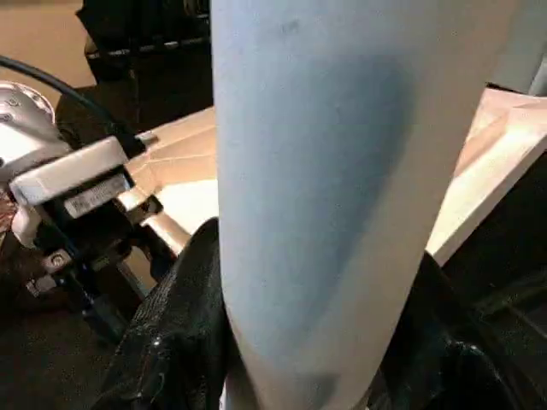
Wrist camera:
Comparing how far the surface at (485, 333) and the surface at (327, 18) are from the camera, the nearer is the surface at (327, 18).
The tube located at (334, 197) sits five centimetres from the camera.
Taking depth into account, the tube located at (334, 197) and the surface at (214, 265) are three centimetres apart.
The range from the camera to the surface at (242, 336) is seven centimetres.
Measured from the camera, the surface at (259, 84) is five centimetres away.
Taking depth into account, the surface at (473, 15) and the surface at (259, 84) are three centimetres apart.
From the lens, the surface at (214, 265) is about seven centimetres away.
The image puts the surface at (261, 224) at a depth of six centimetres.
